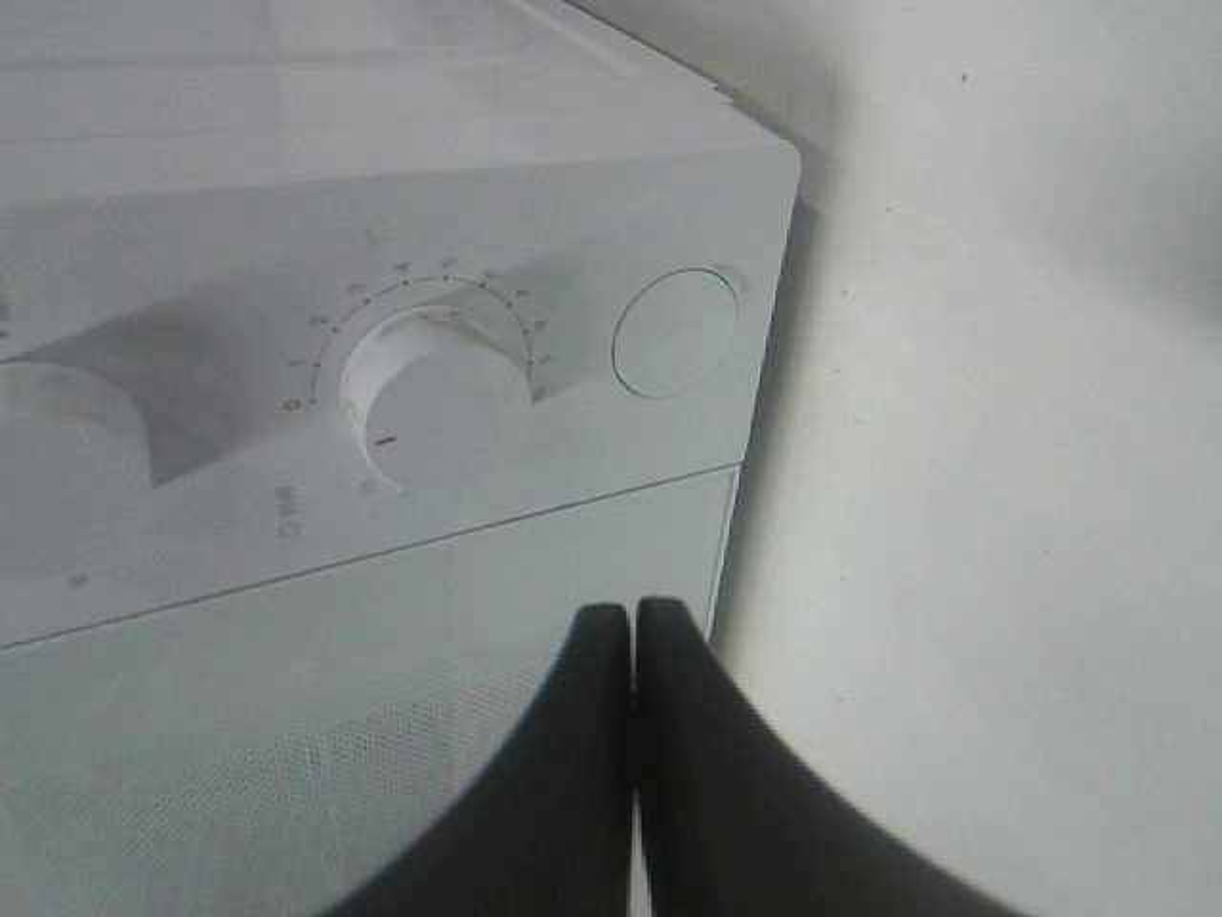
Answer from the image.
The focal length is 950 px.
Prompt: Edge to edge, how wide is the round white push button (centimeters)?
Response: Probably around 3 cm.

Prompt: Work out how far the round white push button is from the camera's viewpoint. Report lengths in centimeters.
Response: I'd say 23 cm.

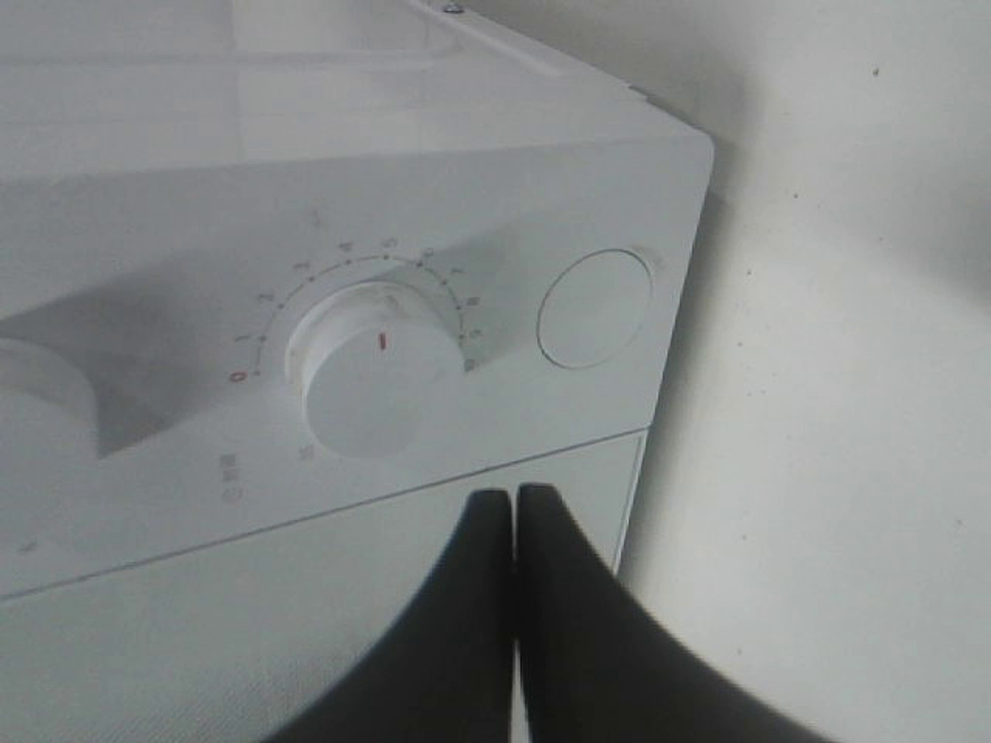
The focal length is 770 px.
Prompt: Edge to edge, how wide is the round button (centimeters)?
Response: Probably around 4 cm.

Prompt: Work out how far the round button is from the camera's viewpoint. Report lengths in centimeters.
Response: I'd say 20 cm.

